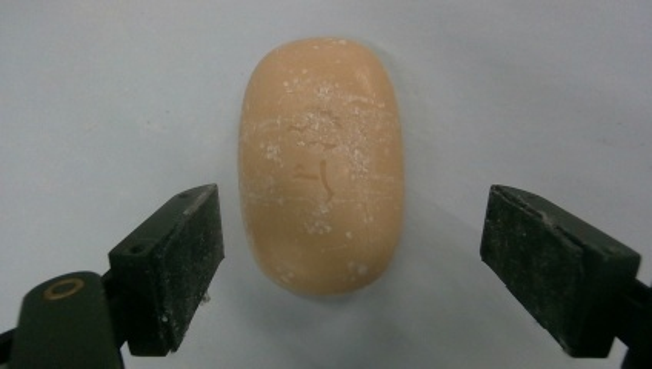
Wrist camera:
distance the peach-coloured oval bar at (322, 165) to the point at (389, 180) (m):
0.022
the peach-coloured oval bar at (322, 165) range from camera (m):
0.106
the point at (96, 148) camera range (m):
0.144
